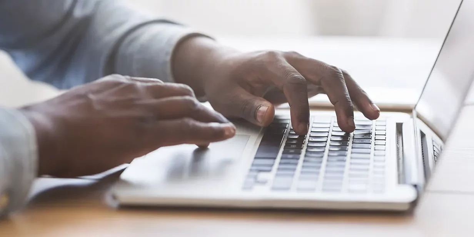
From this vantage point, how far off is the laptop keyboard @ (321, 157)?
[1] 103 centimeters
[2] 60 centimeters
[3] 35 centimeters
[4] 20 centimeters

2

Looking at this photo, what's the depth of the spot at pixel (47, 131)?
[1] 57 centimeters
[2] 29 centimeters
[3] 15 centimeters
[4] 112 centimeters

1

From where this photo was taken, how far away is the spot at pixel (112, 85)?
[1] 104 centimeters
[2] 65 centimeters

2

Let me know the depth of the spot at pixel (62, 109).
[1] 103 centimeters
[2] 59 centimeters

2

